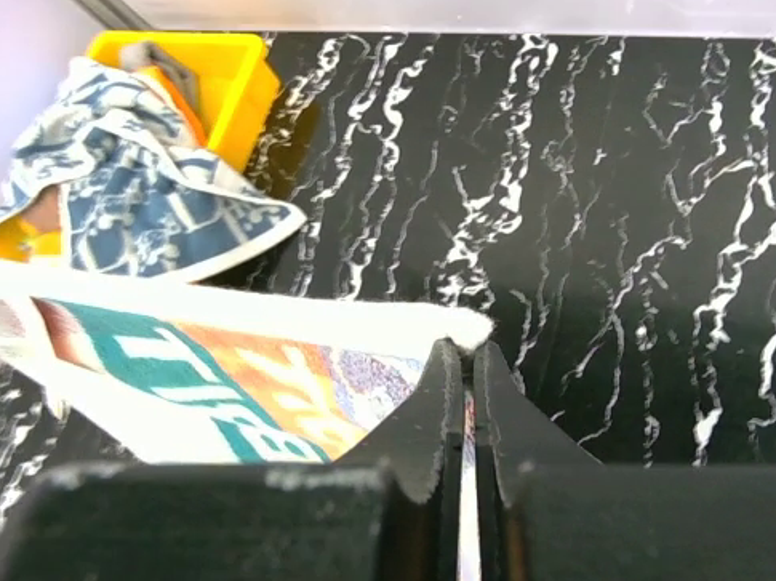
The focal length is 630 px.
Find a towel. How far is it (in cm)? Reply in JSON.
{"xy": [152, 207], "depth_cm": 58.7}
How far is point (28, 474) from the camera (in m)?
0.61
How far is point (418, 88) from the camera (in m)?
0.64
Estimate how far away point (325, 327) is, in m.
0.18
